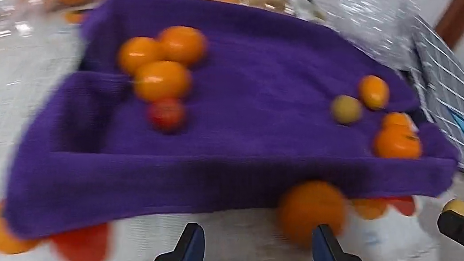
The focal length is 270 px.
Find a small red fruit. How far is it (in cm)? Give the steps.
Location: (167, 114)
Edges: (147, 115), (185, 115)
Apparent size = 185 - 147 = 38 px
Physical size ≈ 2.4 cm
Distance = focal length * physical size / apparent size = 270 * 2.4 / 38 = 17.1 cm
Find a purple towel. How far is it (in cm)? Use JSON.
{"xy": [91, 162], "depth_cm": 10.8}
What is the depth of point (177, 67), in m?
0.175
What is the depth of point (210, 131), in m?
0.185
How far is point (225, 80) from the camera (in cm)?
22.2
